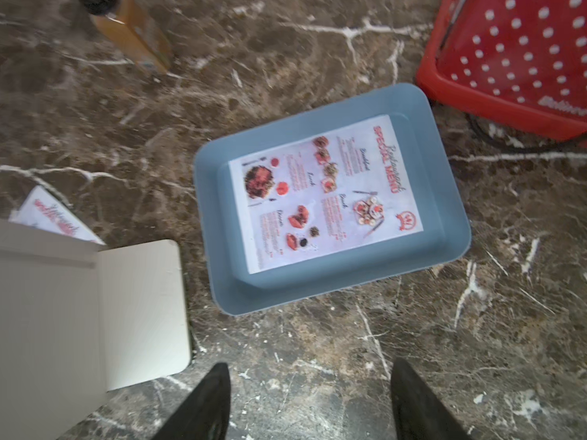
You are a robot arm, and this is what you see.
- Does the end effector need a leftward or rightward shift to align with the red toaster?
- Right
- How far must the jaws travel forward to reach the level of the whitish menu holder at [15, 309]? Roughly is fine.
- 9 cm
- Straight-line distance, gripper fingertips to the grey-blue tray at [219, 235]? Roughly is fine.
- 24 cm
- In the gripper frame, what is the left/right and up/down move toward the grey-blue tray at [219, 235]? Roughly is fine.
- Left by 11 cm and down by 6 cm
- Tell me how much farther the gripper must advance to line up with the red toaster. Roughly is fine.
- 19 cm
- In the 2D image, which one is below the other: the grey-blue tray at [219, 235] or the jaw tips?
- The jaw tips
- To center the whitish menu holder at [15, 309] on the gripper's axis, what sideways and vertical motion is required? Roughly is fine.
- Left by 23 cm and down by 6 cm
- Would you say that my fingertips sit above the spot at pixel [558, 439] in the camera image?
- Yes
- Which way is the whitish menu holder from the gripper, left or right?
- Left
